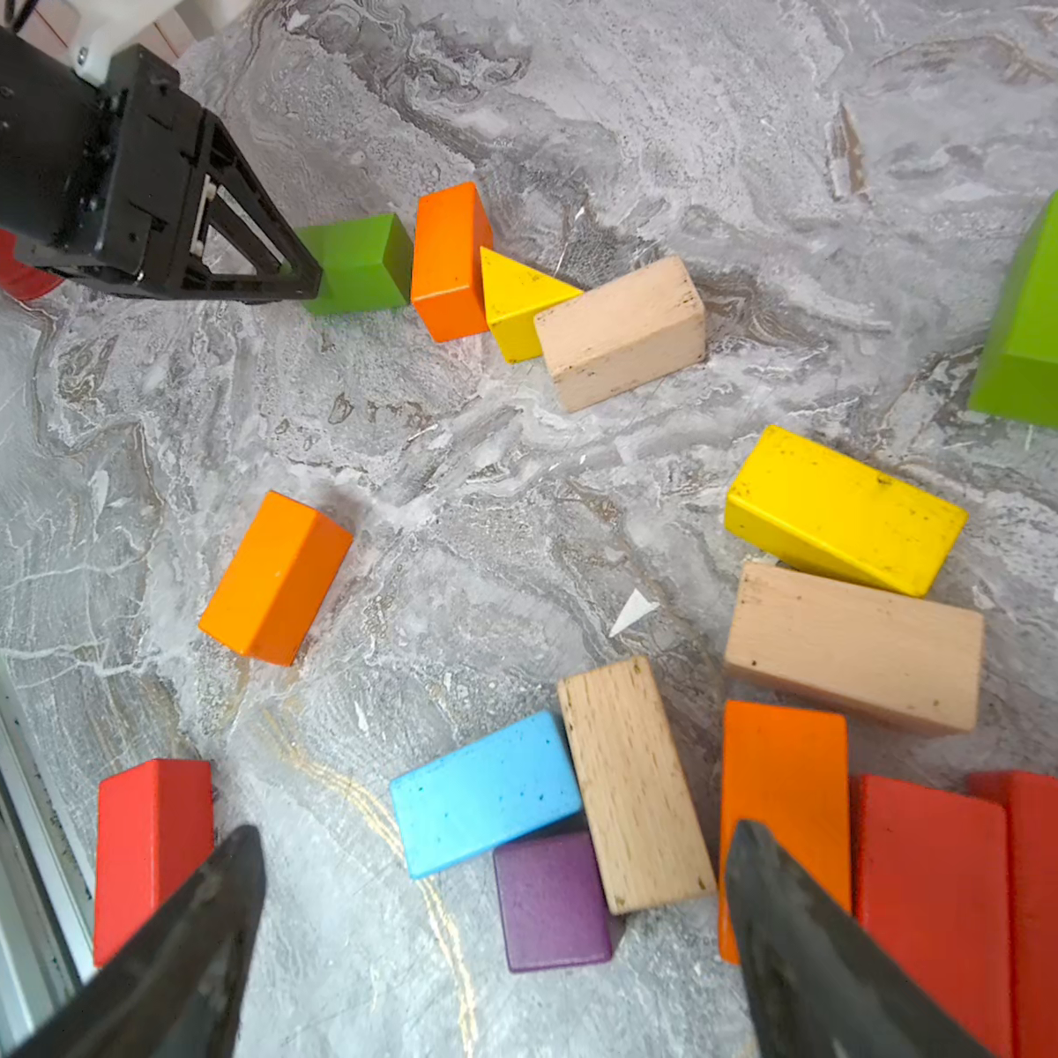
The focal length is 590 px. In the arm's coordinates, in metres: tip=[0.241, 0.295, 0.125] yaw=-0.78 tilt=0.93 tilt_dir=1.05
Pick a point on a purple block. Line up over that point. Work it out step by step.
Purple block: pixel (554, 909)
Spot straight below the gripper: (596, 840)
Gap right in the image: about -0.014 m
Gap up in the image: about -0.016 m
Image right, in the arm's axes = (cos(yaw), sin(yaw)) = (cos(-0.78), sin(-0.78)) = (0.711, -0.703)
Image up, in the arm's axes = (-sin(yaw), cos(yaw)) = (0.703, 0.711)
Move = gap right * image right + gap up * image up = -0.014 * (0.711, -0.703) + (-0.016) * (0.703, 0.711) = (-0.021, -0.002) m
New position = tip + move = (0.241, 0.295) + (-0.021, -0.002) = (0.220, 0.293) m
Length of the move = sqrt((-0.021)^2 + (-0.002)^2) = 0.021 m
Lined up before the move (within 0.02 m)? 0.021 >= 0.02, so no
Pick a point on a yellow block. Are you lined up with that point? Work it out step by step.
Yellow block: pixel (853, 526)
Spot straight below the gripper: (596, 840)
Gap right in the image: about 0.081 m
Gap up in the image: about 0.079 m
Image right, in the arm's axes = (cos(yaw), sin(yaw)) = (cos(-0.78), sin(-0.78)) = (0.711, -0.703)
Image up, in the arm's axes = (-sin(yaw), cos(yaw)) = (0.703, 0.711)
Move = gap right * image right + gap up * image up = 0.081 * (0.711, -0.703) + 0.079 * (0.703, 0.711) = (0.113, -0.001) m
New position = tip + move = (0.241, 0.295) + (0.113, -0.001) = (0.354, 0.294) m
Length of the move = sqrt(0.113^2 + (-0.001)^2) = 0.113 m
Lined up (within 0.02 m)? 0.113 >= 0.02, so no
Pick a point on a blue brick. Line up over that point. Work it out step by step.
Blue brick: pixel (501, 787)
Spot straight below the gripper: (596, 840)
Gap right in the image: about -0.028 m
Gap up in the image: about 0.013 m
Image right, in the arm's axes = (cos(yaw), sin(yaw)) = (cos(-0.78), sin(-0.78)) = (0.711, -0.703)
Image up, in the arm's axes = (-sin(yaw), cos(yaw)) = (0.703, 0.711)
Move = gap right * image right + gap up * image up = -0.028 * (0.711, -0.703) + 0.013 * (0.703, 0.711) = (-0.011, 0.029) m
New position = tip + move = (0.241, 0.295) + (-0.011, 0.029) = (0.230, 0.324) m
Length of the move = sqrt((-0.011)^2 + 0.029^2) = 0.031 m
Lined up before the move (within 0.02 m)? 0.031 >= 0.02, so no
